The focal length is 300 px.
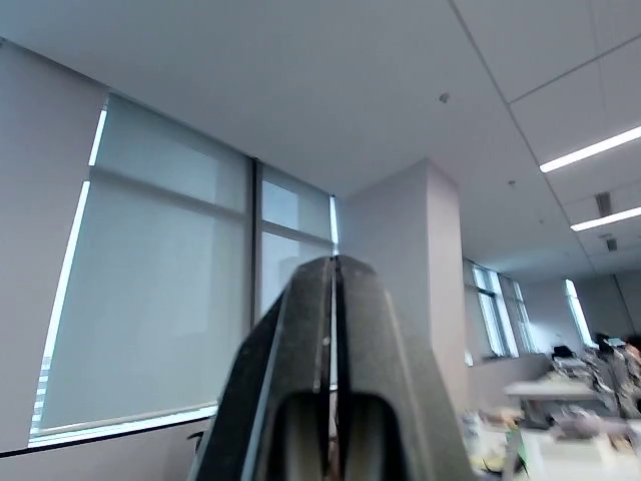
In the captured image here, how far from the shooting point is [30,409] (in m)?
1.132

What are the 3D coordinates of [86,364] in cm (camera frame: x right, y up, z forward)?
(-105.2, -47.9, 134.6)

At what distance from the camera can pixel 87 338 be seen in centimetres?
137.7

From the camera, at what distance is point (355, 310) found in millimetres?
65

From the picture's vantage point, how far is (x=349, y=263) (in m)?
0.079

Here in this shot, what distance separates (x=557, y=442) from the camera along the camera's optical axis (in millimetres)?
1136

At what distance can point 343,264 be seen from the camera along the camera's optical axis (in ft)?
0.256

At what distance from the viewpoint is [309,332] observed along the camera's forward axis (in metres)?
0.062

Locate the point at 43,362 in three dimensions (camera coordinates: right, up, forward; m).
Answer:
(-1.121, -0.424, 1.205)

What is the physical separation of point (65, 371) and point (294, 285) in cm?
170.1

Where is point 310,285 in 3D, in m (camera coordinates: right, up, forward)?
(-0.003, -0.007, 0.072)

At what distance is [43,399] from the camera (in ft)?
3.974

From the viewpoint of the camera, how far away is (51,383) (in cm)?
123.5

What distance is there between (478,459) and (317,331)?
1372 millimetres
